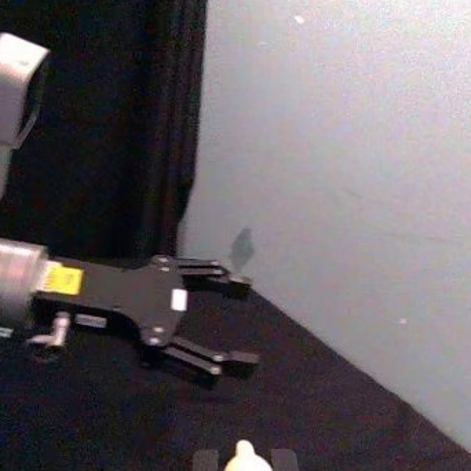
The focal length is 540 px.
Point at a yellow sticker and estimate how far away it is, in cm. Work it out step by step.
Position in the image: (64, 280)
Endpoints: (45, 276), (80, 283)
Span in pixels = sqrt((80 - 45)^2 + (283 - 276)^2) = 36 px
True span: about 2.3 cm
Depth = focal length * true span / span in pixels = 540 * 2.3 / 36 = 34.5 cm
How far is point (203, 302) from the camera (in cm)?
74.0
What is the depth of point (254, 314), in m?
0.72
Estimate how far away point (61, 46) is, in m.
0.84
